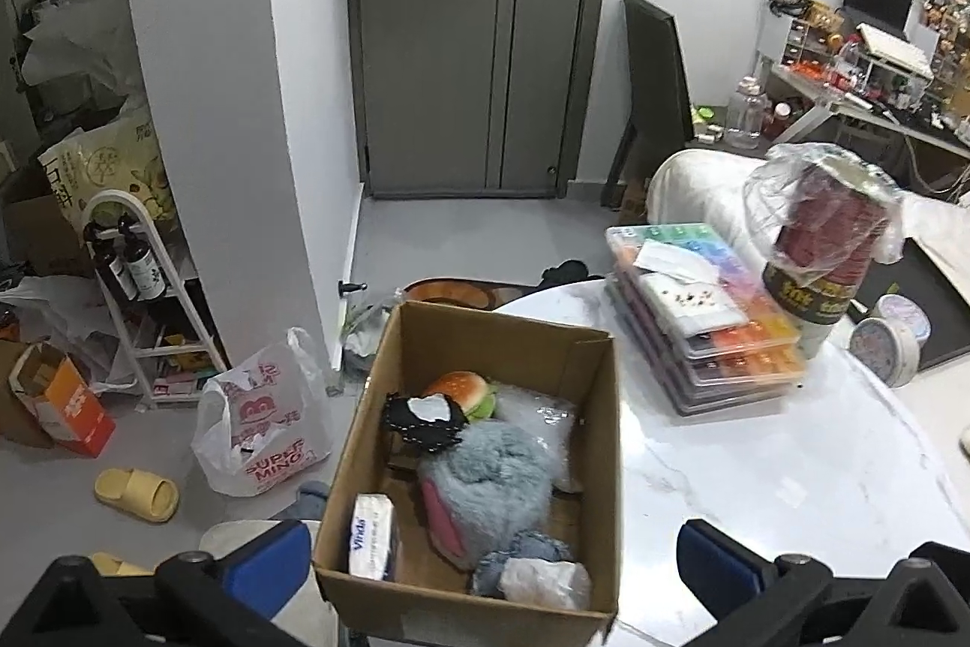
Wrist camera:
The width across the blue-grey fluffy plush located at (491, 480) works out to 7 centimeters.
Relative to the camera, the blue-grey fluffy plush located at (491, 480) sits at a depth of 34 centimeters.
The 3D distance between the blue-grey fluffy plush located at (491, 480) and the cardboard box located at (424, 606) comes to 10 centimeters.
